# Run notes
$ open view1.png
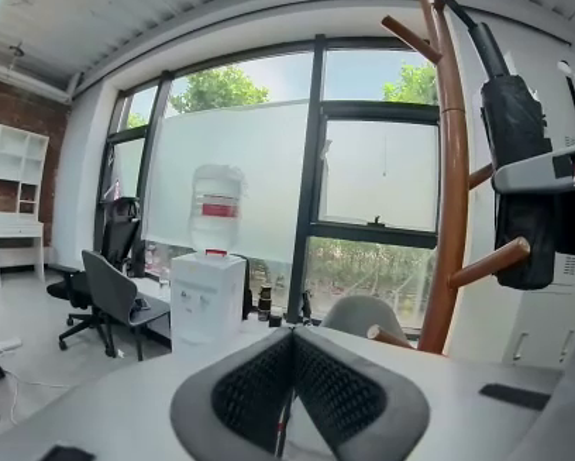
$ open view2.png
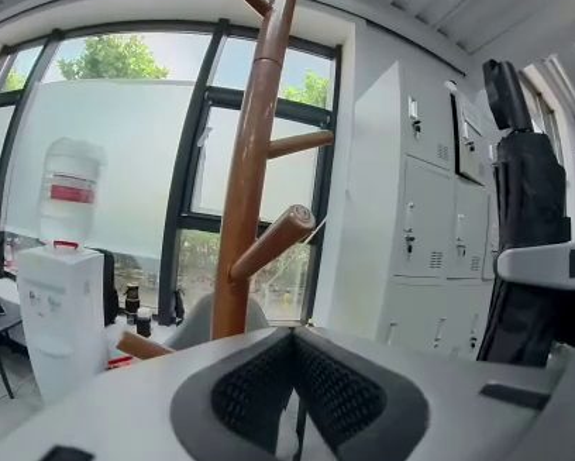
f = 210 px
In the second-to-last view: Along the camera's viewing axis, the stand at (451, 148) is 0.7 feet out.
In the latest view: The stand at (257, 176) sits 0.6 feet from the camera.
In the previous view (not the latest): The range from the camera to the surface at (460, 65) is 2.8 feet.
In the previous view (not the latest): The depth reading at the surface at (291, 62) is 4.8 feet.
